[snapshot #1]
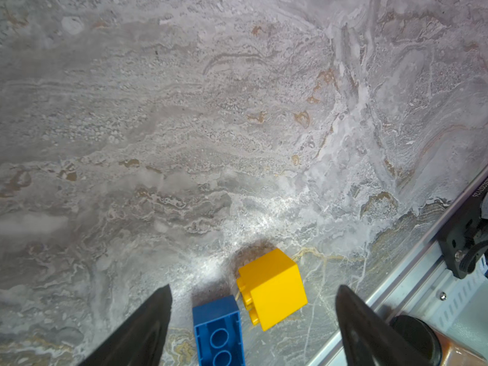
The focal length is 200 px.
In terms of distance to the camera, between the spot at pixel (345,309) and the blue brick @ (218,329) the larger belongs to the blue brick @ (218,329).
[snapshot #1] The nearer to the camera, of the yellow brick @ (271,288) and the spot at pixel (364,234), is the yellow brick @ (271,288).
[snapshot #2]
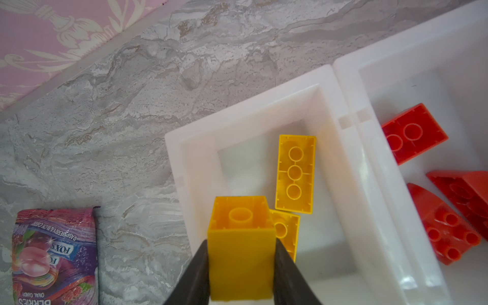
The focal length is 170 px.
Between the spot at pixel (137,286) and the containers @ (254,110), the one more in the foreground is the containers @ (254,110).
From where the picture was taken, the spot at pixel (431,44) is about 9.7 cm away.
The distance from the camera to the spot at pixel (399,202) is 9.0 cm.
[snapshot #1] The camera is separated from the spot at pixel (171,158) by 14.9 cm.
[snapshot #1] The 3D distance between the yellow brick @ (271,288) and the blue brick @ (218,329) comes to 4.6 cm.
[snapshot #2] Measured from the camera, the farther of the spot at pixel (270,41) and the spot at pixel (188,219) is the spot at pixel (270,41).
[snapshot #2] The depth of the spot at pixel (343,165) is 10.7 cm.
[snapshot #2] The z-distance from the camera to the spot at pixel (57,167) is 25.6 cm.
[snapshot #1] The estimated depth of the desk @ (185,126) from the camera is 15.0 cm.
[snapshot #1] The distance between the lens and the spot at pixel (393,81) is 20.4 cm.
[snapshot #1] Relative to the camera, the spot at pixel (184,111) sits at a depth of 14.9 cm.
